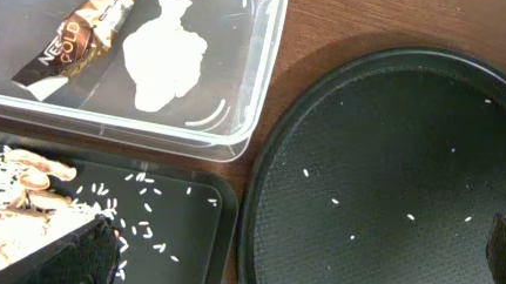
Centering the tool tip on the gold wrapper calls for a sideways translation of 16.7 cm left.
